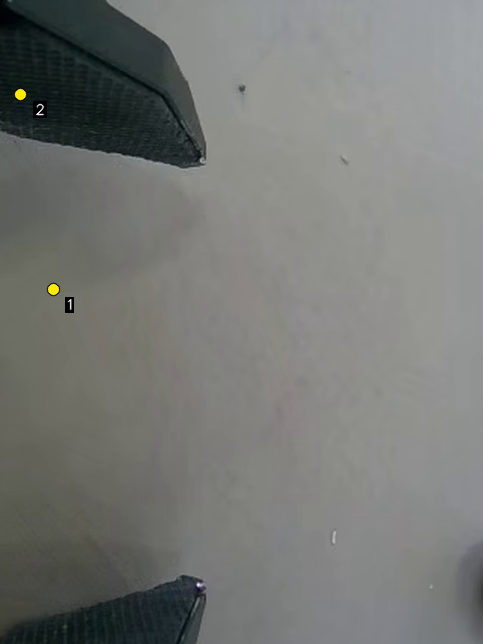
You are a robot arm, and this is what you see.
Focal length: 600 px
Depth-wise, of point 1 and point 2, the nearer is point 2.
